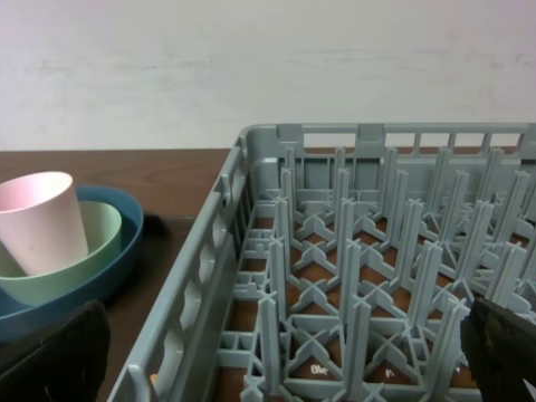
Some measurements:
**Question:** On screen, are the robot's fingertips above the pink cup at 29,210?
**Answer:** No.

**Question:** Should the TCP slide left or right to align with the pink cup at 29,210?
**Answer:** Should be left.

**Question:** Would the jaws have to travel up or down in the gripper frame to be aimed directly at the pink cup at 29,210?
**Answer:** It's down.

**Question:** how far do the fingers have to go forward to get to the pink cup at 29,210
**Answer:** Approx. 7.4 inches.

